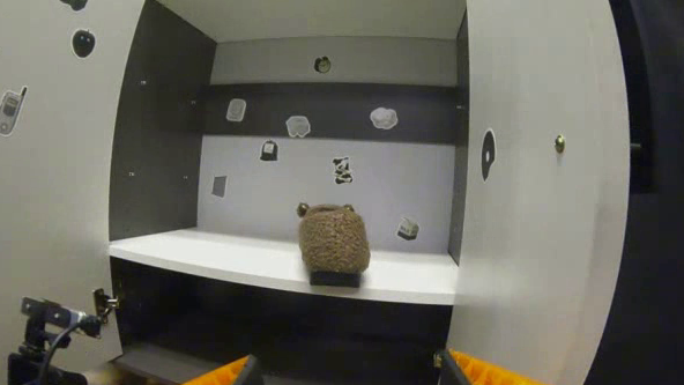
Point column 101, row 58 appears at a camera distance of 0.392 meters.
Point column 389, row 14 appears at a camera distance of 0.556 meters.
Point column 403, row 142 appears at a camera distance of 0.667 meters.
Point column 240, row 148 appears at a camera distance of 0.712 meters.
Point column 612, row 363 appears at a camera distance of 0.588 meters.
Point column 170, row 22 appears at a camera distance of 0.528 meters.
